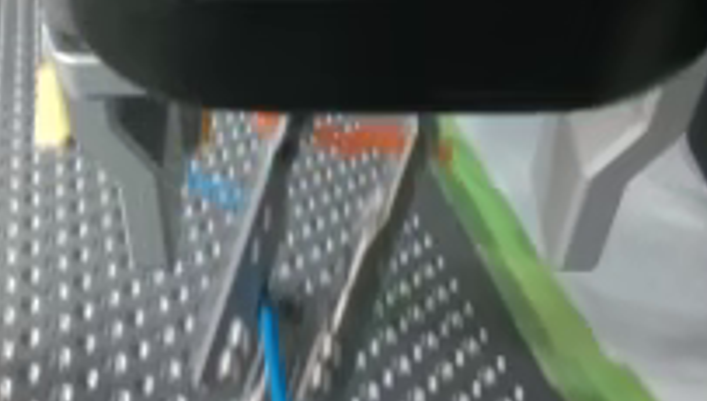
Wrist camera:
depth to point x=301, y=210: 0.533 meters
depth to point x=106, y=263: 0.431 meters
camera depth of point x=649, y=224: 0.717 meters
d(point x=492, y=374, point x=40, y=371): 0.193 meters
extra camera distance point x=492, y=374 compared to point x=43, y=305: 0.062 meters
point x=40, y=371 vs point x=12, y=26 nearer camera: point x=40, y=371
